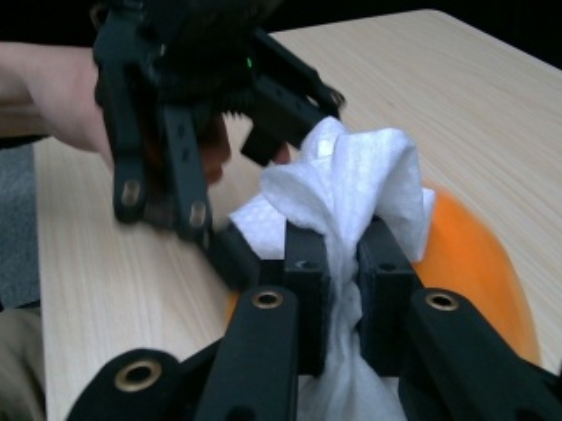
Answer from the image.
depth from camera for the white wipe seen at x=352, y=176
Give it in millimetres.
Around 92mm.
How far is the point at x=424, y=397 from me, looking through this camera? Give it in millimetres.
I'd estimate 66mm.
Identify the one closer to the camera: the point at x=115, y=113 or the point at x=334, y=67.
The point at x=115, y=113 is closer.
